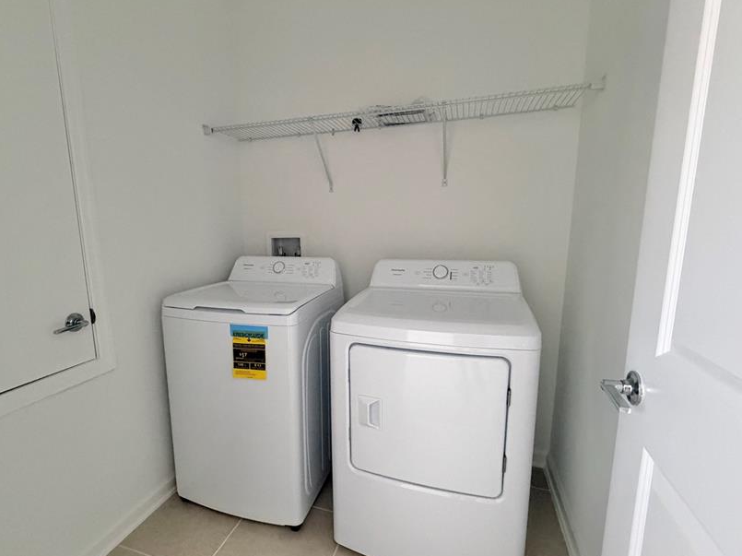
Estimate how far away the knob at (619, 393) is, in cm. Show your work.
Edges: (601, 389), (640, 377)
True size ≈ 8.6 cm
Apparent size = sqrt((640 - 601)^2 + (389 - 377)^2) = 41 px
Focal length ≈ 380 px
Distance from the camera = focal length * true size / apparent size = 380 * 8.6 / 41 = 79.7 cm
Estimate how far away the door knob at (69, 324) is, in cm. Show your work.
Edges: (54, 334), (85, 316)
True size ≈ 12.6 cm
Apparent size = sqrt((85 - 54)^2 + (334 - 316)^2) = 36 px
Distance from the camera = focal length * true size / apparent size = 380 * 12.6 / 36 = 133.0 cm
